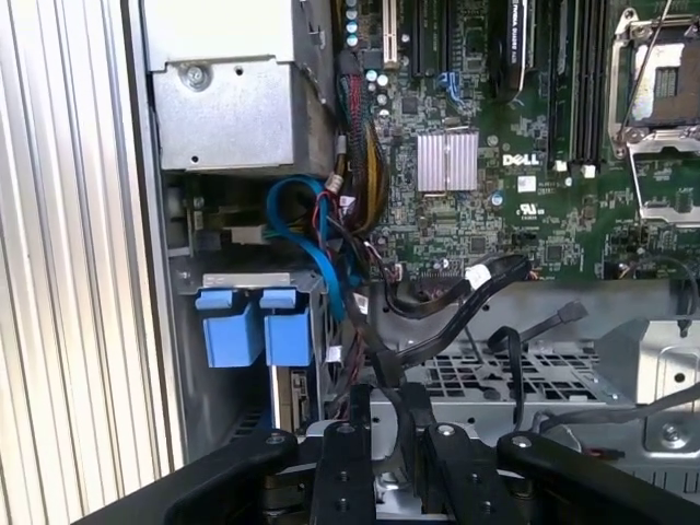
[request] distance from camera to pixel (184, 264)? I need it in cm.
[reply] 22.4 centimeters
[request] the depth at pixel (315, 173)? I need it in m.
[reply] 0.250 meters
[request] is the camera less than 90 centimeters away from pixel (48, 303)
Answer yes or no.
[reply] yes
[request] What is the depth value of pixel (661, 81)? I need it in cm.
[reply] 30.2 centimeters
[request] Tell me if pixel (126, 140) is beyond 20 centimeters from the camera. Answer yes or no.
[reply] yes
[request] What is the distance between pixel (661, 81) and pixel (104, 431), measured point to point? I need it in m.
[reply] 0.552 meters
